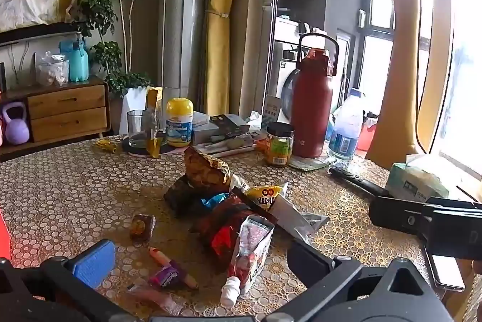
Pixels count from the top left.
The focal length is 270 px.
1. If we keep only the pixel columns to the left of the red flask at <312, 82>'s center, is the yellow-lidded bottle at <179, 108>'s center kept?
yes
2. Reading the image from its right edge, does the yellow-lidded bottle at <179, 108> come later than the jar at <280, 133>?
yes
